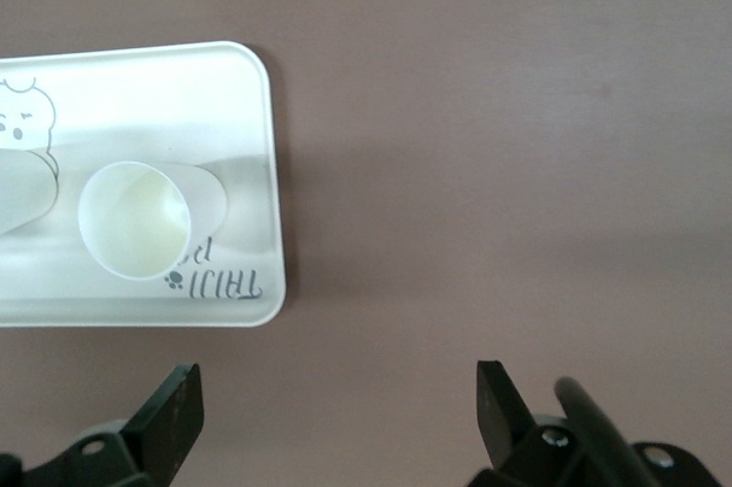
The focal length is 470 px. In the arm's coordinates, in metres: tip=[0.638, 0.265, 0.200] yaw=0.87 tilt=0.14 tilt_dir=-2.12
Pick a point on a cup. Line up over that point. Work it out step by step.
Cup: at (19, 188)
Spot straight below the gripper: (387, 241)
Error right in the image ≈ -0.290 m
Error up in the image ≈ 0.043 m
Image right, in the arm's axes = (cos(yaw), sin(yaw)) = (cos(0.87), sin(0.87)) = (0.645, 0.764)
Image up, in the arm's axes = (-sin(yaw), cos(yaw)) = (-0.764, 0.645)
Move = error right · image right + error up · image up = -0.290 · (0.645, 0.764) + 0.043 · (-0.764, 0.645) = (-0.220, -0.194) m
Target = tip + move = (0.638, 0.265) + (-0.220, -0.194) = (0.418, 0.071) m
Distance to move = √((-0.220)² + (-0.194)²) = 0.293 m
Lined up before the move (within 0.02 m)? 0.293 ≥ 0.02, so no
